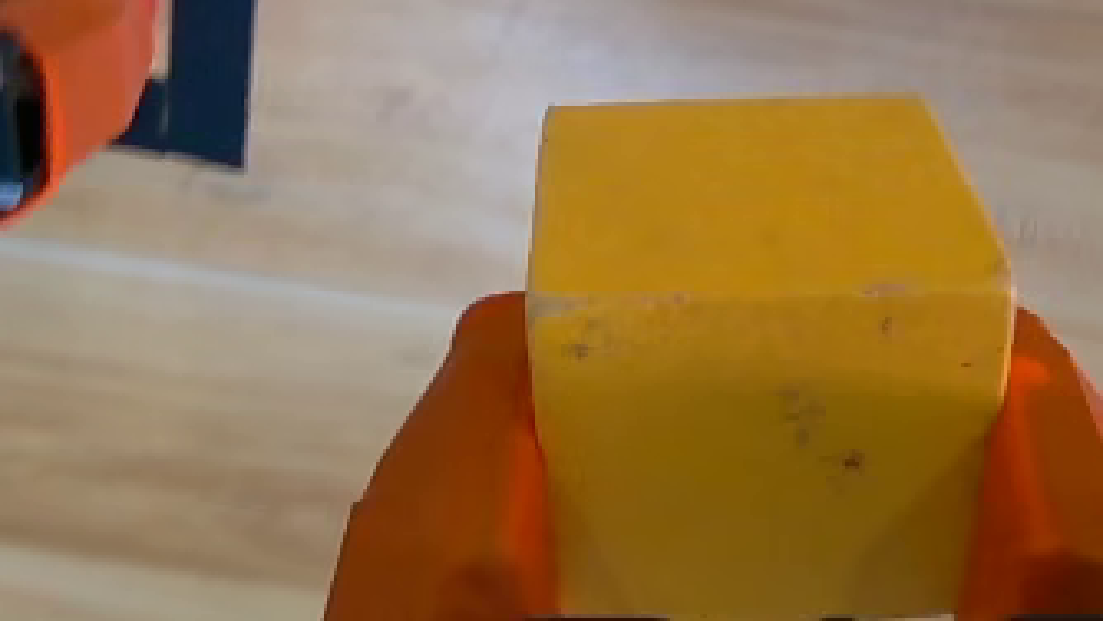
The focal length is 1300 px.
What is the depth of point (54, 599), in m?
0.36
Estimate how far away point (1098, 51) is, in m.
0.31
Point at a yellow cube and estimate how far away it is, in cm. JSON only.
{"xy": [771, 305], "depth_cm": 11.7}
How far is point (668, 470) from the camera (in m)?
0.13
